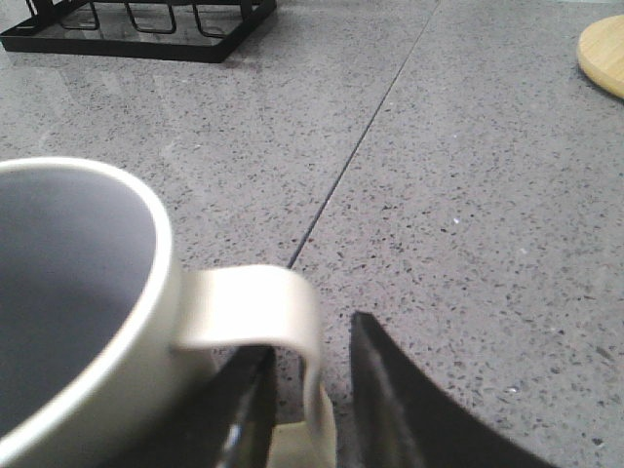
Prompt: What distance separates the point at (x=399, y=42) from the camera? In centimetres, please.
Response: 37.6 cm.

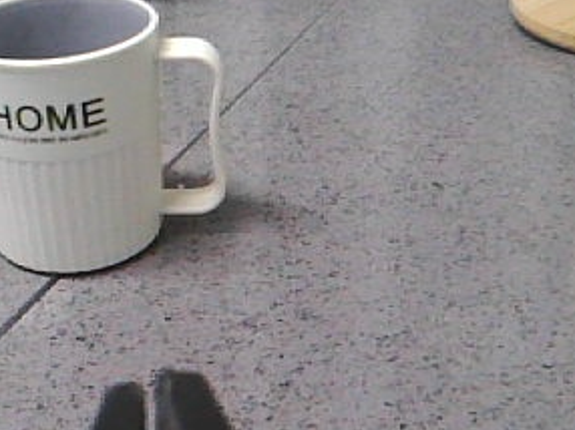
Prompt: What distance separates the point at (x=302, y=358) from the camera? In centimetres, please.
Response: 35.7 cm.

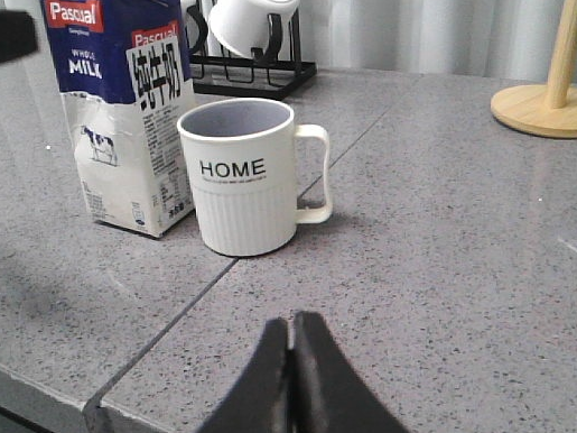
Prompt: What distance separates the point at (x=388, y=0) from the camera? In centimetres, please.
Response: 76.5 cm.

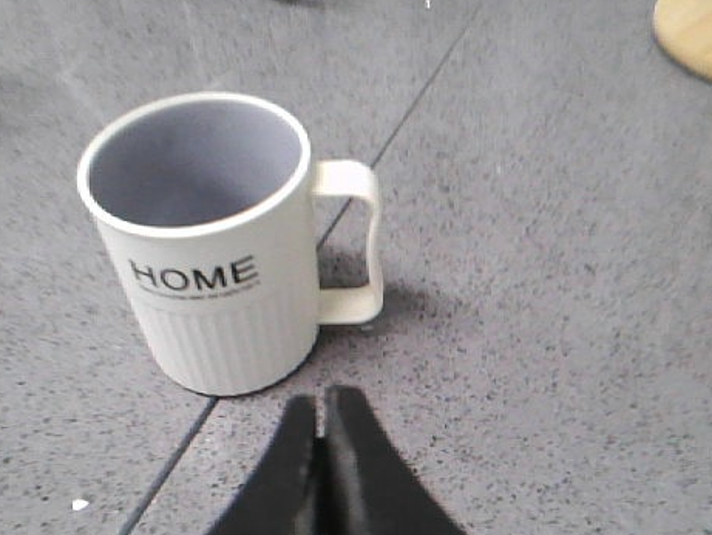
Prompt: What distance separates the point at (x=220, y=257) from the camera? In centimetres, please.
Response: 24.9 cm.

